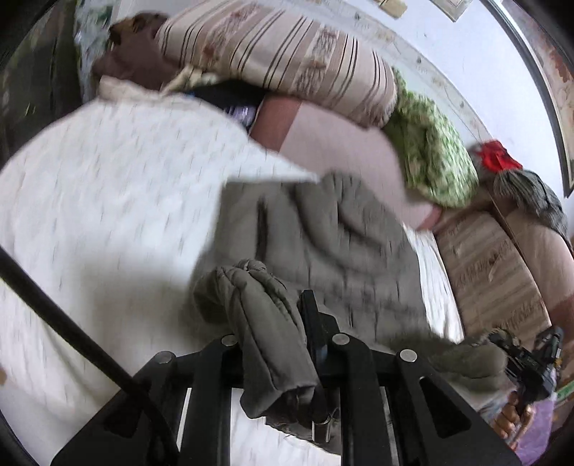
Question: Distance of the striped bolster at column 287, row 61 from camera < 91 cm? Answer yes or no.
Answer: yes

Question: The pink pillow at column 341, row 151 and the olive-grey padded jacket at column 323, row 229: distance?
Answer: 38.9 cm

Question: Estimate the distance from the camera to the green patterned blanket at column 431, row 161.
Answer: 57.5 cm

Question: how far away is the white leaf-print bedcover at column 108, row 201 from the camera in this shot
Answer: 28.4 cm

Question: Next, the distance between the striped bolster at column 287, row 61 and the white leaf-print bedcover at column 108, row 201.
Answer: 54.2 cm

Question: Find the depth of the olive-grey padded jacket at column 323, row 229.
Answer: 34.7 cm

